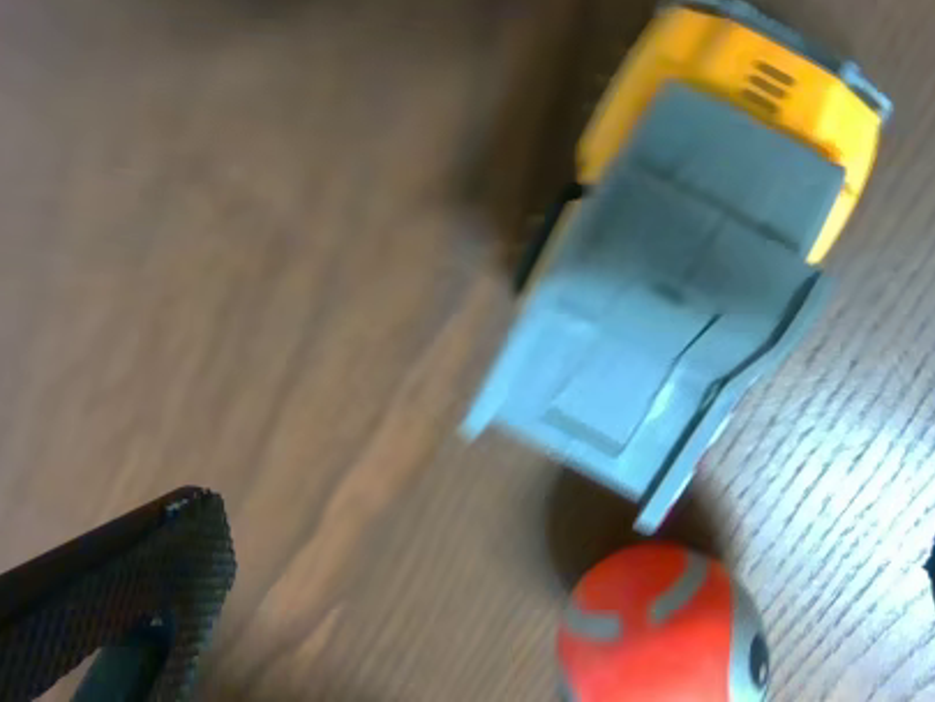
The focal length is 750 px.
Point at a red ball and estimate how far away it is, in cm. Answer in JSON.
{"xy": [661, 643], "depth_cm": 18.0}
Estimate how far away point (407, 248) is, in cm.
21.5
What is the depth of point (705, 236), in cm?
12.8
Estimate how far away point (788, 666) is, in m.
0.23
